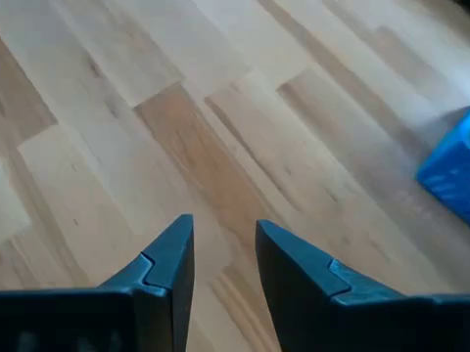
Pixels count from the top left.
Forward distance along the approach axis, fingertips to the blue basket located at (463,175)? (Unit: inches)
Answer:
Roughly 2.7 in
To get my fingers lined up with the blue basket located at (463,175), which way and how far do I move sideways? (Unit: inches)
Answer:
Right: 5.3 in
